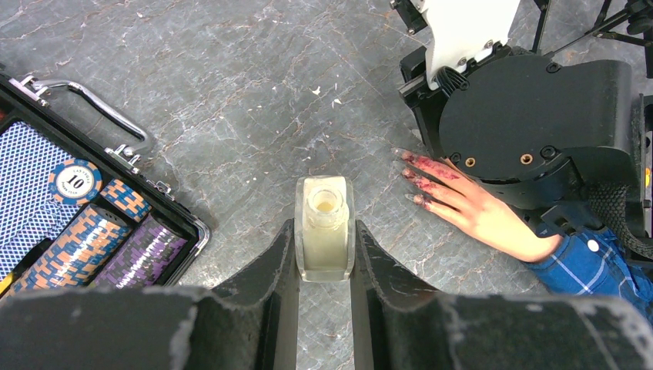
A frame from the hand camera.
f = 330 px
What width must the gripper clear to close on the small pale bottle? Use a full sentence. Edge to edge, the small pale bottle spans 22 mm.
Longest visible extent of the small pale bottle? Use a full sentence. The length of the small pale bottle is about 41 mm.
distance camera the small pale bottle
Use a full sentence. In this image, the depth of the small pale bottle is roughly 122 mm.
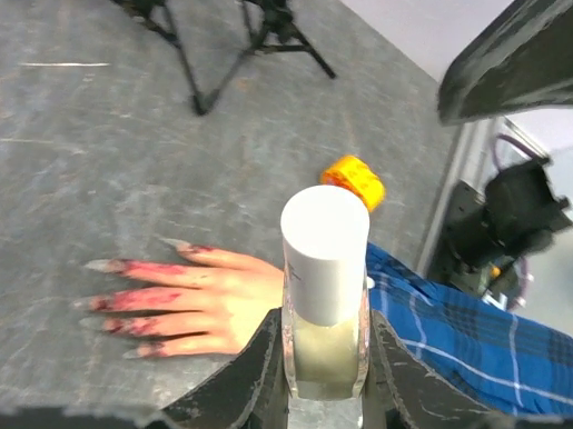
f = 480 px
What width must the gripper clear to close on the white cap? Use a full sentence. Edge to edge, the white cap spans 14 mm.
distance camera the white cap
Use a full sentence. In this image, the depth of the white cap is roughly 83 mm.
